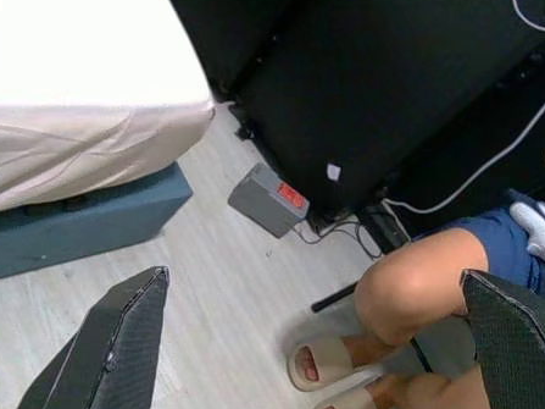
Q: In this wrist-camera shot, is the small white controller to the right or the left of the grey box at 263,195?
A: Right.
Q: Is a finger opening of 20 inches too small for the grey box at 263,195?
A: Nope.
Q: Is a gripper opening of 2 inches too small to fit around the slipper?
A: Yep.
